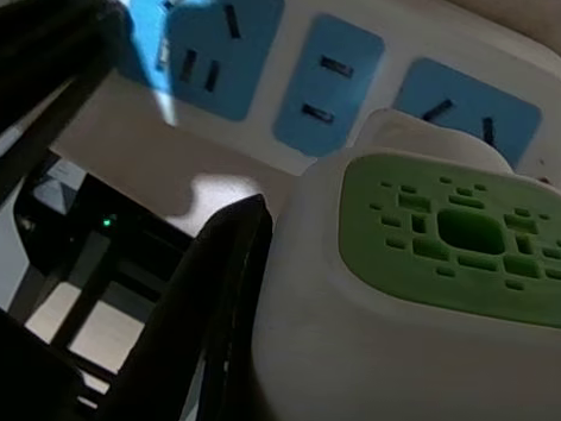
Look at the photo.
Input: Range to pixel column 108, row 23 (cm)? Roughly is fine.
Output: 21 cm
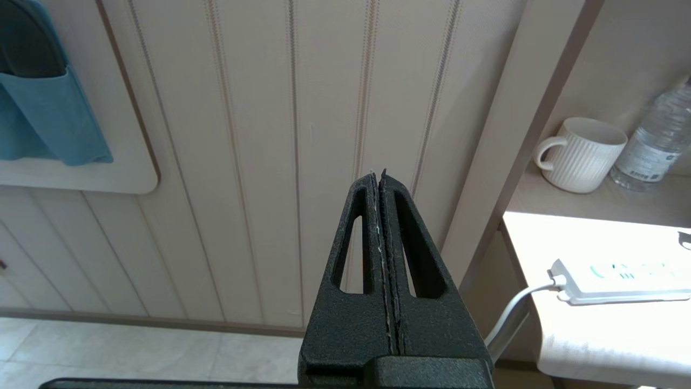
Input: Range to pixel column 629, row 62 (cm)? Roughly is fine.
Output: 53 cm
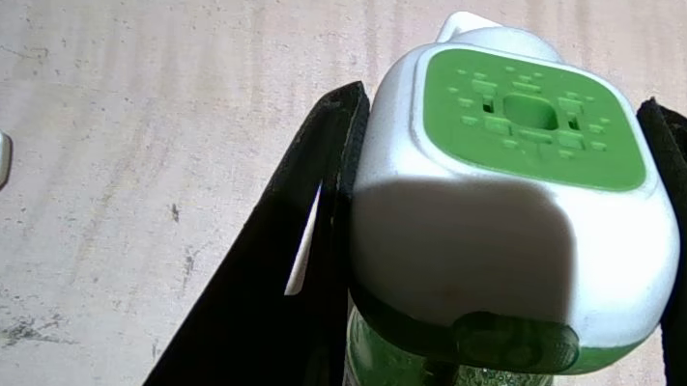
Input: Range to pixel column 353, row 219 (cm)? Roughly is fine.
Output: 9 cm
